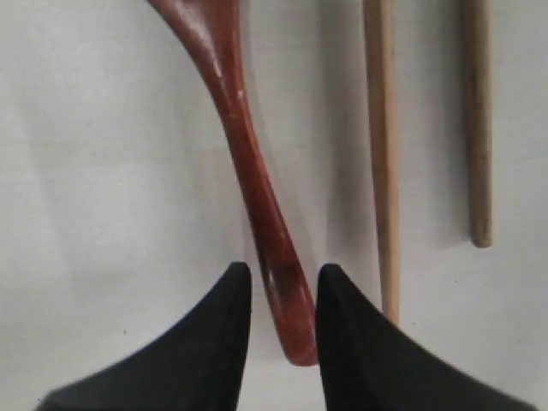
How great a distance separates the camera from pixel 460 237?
14.2 centimetres

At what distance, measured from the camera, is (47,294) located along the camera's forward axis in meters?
0.136

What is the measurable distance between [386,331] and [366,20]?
7.5cm

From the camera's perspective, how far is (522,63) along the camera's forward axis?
11.7cm

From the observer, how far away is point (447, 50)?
11.3 cm

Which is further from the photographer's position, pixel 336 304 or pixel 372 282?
pixel 372 282

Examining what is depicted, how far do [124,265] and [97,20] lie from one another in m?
0.072

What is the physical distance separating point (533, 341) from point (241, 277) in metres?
0.134

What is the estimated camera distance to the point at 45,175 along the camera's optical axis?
117mm

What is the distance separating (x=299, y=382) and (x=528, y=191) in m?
0.108

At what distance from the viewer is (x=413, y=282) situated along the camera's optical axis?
14.9 cm

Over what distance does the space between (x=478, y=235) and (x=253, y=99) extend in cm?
8.7

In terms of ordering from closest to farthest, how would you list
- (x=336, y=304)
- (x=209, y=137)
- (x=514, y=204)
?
(x=336, y=304), (x=209, y=137), (x=514, y=204)

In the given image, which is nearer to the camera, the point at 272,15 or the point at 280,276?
the point at 272,15

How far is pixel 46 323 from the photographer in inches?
5.55

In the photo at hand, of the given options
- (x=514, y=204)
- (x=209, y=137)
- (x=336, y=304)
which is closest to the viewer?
(x=336, y=304)

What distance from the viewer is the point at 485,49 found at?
0.372 feet

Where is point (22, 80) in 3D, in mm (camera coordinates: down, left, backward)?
(-27, 62, -105)

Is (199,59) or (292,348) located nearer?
(199,59)

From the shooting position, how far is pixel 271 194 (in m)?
0.121

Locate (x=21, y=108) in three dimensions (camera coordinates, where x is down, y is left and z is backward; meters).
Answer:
(-0.020, 0.064, -0.108)

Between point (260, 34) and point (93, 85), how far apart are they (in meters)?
0.044

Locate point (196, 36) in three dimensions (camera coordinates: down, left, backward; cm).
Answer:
(-3.6, 1.8, -10.0)
